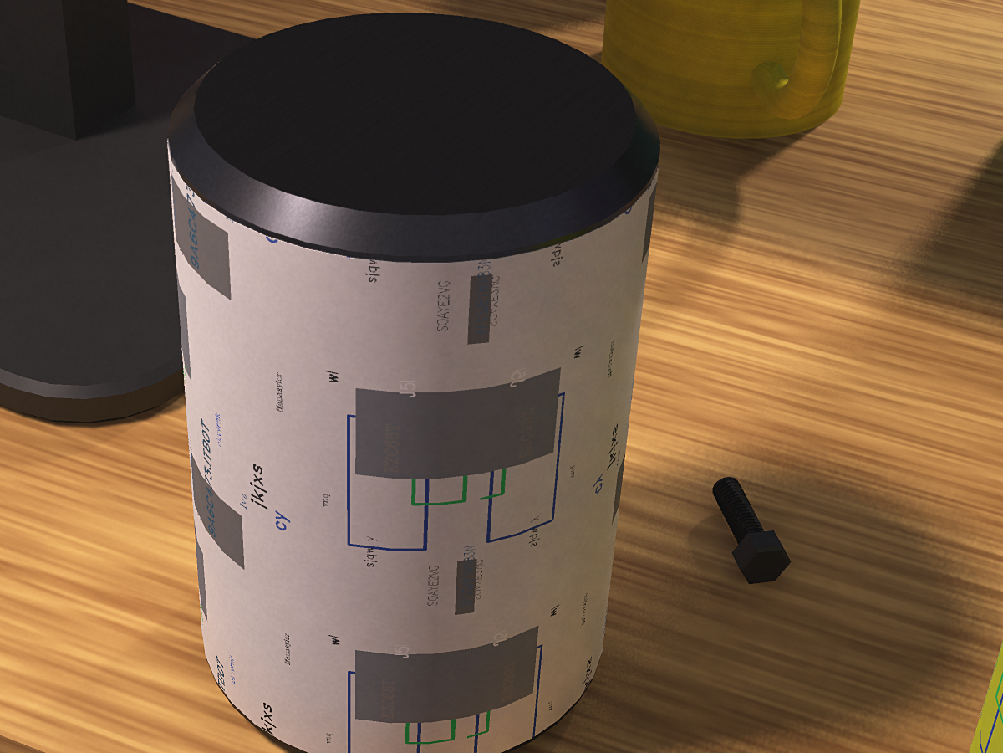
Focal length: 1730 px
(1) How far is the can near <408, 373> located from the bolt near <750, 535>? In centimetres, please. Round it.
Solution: 12
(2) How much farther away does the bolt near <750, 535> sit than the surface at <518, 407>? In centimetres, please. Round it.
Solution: 9
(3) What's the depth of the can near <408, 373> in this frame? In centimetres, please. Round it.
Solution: 24
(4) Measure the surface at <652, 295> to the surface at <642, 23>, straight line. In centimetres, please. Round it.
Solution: 10
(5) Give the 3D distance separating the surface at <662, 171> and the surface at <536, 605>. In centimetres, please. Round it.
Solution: 22
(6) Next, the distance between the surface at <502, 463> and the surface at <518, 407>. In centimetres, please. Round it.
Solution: 1
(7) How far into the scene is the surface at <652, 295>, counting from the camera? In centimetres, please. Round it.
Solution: 42
